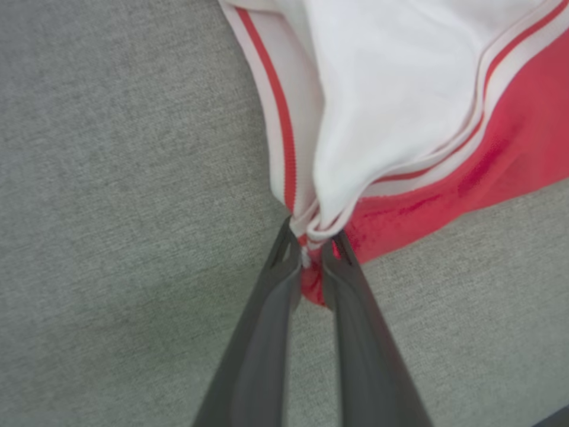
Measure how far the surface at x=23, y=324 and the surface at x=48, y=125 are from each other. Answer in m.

Around 0.080 metres, point to point.

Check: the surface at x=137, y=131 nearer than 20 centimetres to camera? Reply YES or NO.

YES

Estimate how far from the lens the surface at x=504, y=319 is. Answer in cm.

I'd say 13.8 centimetres.

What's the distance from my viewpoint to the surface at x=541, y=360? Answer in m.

It's 0.148 metres away.

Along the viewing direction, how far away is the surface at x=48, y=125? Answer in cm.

Approximately 11.0 centimetres.

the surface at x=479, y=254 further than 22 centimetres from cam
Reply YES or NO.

NO

